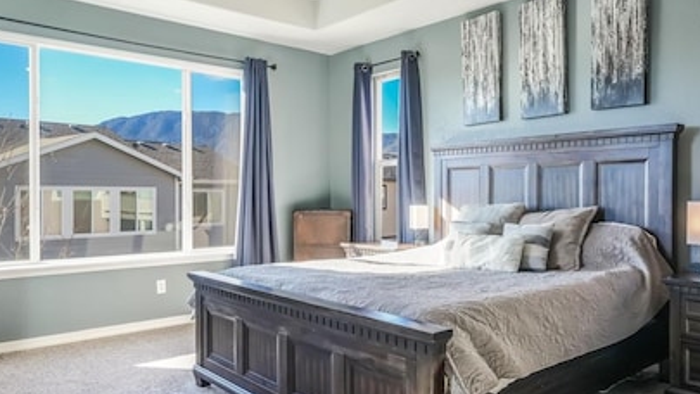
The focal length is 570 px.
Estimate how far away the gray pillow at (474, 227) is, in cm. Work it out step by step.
Opposite edges: (449, 227), (493, 228)
Real size ≈ 30.4 cm
Apparent size = sqrt((493 - 449)^2 + (228 - 227)^2) = 44 px
Depth = focal length * real size / apparent size = 570 * 30.4 / 44 = 393.8 cm
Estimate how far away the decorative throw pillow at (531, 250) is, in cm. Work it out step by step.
Opposite edges: (503, 234), (553, 234)
Real size ≈ 31.1 cm
Apparent size = 553 - 503 = 50 px
Depth = focal length * real size / apparent size = 570 * 31.1 / 50 = 354.5 cm
